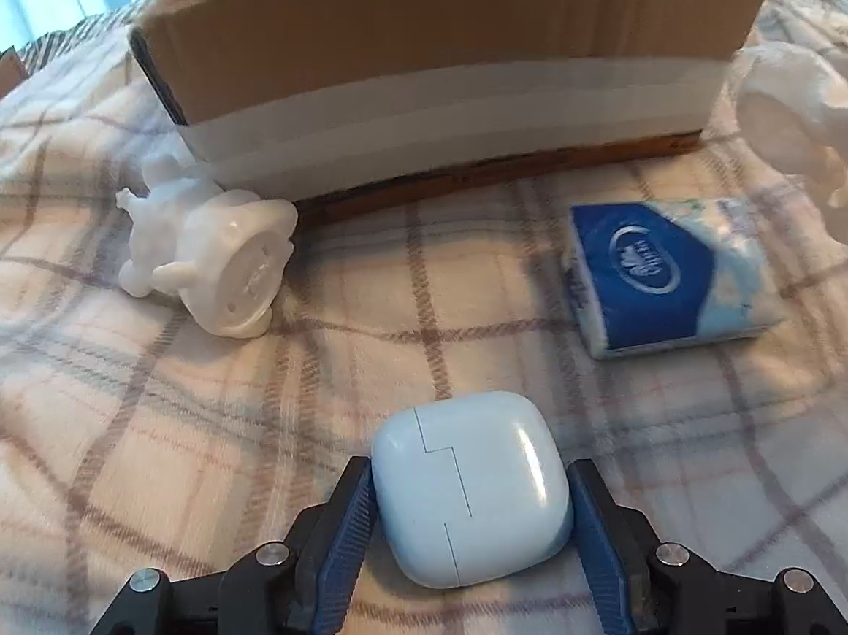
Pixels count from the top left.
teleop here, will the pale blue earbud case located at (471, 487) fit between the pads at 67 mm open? Yes
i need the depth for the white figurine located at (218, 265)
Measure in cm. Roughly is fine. 12 cm
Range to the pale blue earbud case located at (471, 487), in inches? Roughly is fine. 4 in
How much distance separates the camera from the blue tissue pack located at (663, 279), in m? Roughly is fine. 0.13 m
